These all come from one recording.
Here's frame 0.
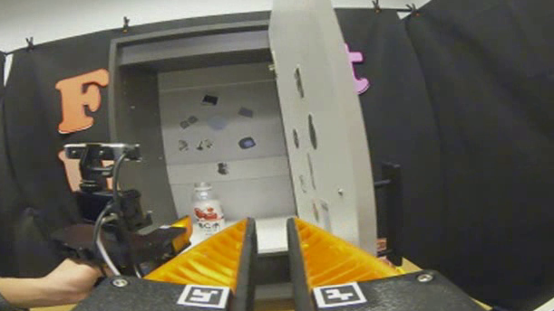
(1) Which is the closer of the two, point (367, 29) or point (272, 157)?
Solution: Point (272, 157)
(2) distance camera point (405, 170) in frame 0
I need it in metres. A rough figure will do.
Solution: About 1.10 meters
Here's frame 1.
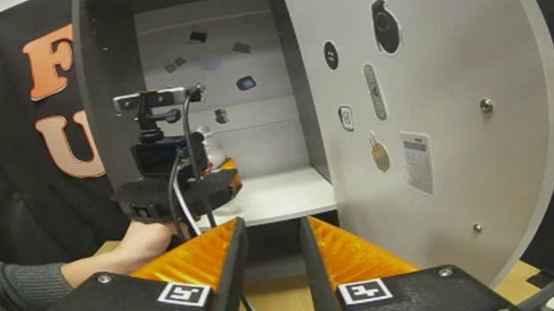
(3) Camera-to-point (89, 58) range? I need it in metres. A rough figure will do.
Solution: About 0.34 meters
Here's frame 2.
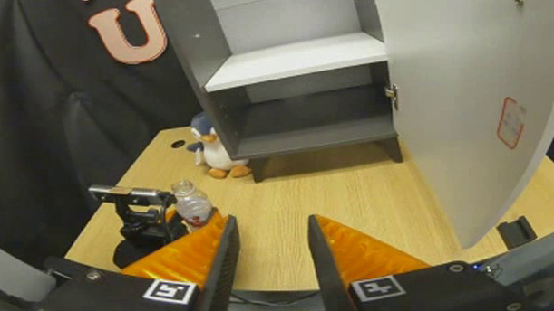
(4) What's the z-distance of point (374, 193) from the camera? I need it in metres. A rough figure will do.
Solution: About 0.60 meters
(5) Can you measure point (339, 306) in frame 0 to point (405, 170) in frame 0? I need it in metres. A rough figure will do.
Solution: About 1.17 meters
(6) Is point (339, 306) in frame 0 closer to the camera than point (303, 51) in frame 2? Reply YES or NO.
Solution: YES
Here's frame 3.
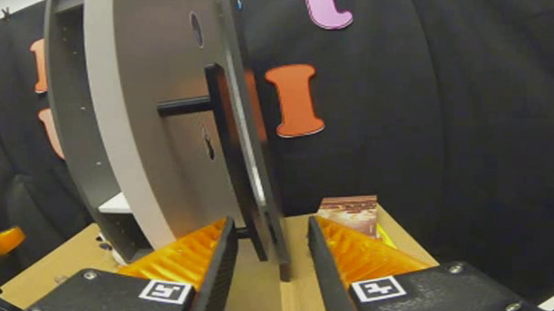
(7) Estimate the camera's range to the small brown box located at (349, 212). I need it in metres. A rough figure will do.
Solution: About 0.73 meters
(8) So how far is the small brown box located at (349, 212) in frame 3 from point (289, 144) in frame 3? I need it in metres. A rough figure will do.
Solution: About 0.40 meters
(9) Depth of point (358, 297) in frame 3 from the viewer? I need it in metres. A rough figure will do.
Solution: About 0.07 meters
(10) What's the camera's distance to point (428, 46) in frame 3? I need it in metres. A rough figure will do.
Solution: About 0.88 meters
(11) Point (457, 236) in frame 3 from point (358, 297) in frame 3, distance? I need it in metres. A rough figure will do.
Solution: About 1.30 meters
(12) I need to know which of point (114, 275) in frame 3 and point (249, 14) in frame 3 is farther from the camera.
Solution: Point (249, 14) in frame 3
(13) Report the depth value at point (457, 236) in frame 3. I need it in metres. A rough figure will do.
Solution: About 1.00 meters
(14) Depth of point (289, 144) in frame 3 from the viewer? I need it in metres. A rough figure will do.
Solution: About 1.02 meters
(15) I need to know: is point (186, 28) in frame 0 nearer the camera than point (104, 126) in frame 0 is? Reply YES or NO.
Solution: YES
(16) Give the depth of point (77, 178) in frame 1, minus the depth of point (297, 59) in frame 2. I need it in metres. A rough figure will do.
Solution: 0.28 meters
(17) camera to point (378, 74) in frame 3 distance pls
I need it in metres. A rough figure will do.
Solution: About 0.93 meters
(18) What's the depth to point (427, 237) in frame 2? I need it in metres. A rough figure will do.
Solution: About 0.45 meters
